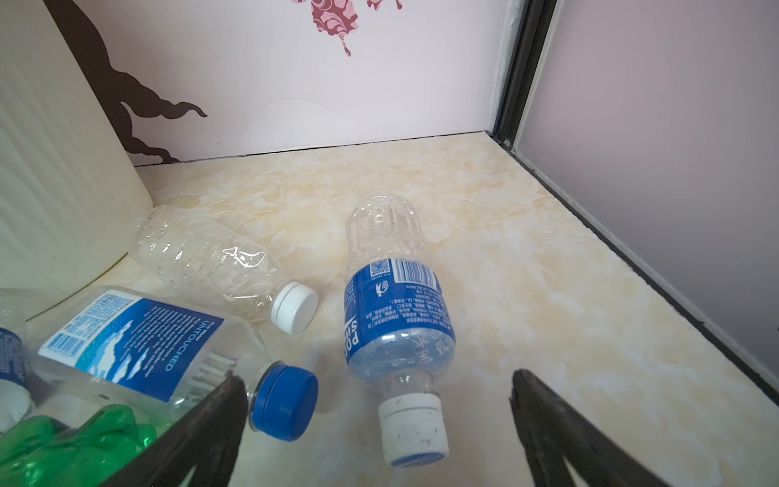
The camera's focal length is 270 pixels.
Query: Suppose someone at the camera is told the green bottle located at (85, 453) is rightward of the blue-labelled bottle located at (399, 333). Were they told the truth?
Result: no
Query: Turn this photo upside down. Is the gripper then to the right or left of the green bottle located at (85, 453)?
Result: left
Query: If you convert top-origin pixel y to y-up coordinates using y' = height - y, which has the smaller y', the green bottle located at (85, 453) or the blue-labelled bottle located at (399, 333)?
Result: the green bottle
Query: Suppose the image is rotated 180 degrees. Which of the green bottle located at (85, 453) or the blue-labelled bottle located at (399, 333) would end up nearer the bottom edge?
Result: the blue-labelled bottle
